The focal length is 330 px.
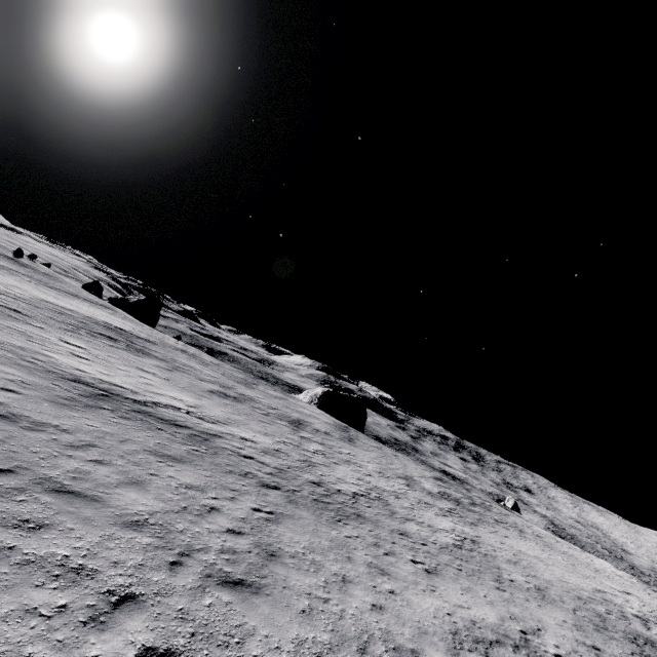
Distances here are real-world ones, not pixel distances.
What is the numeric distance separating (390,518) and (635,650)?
36.2ft

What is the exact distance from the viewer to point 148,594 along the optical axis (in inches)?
219

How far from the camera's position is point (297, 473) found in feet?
54.1

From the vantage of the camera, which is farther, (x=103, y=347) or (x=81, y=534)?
(x=103, y=347)

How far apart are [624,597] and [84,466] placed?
31.9 m

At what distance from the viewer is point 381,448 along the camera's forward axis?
42906 millimetres

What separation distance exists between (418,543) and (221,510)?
32.2 ft

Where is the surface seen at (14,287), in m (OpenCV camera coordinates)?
(-30.27, -3.91, 31.70)

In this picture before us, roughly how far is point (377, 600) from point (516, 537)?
23.5 metres

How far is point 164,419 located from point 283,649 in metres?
11.7

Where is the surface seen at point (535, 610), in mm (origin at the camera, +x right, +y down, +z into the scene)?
(8388, 11426, 13320)

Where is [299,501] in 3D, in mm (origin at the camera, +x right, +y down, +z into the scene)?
(-1156, 6837, 12984)

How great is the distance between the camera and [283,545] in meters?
9.20

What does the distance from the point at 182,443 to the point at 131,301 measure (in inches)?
2757

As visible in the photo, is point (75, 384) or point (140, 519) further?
point (75, 384)

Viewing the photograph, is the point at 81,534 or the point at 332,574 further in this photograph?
the point at 332,574

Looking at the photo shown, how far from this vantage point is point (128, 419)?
13.1 m

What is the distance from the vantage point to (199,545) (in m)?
7.49

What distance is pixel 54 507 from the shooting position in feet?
21.4

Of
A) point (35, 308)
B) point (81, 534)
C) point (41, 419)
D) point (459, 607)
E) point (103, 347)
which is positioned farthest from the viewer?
point (35, 308)

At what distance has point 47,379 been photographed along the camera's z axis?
13266mm

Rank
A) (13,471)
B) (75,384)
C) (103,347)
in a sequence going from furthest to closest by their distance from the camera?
(103,347) → (75,384) → (13,471)

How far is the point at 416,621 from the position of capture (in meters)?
8.59
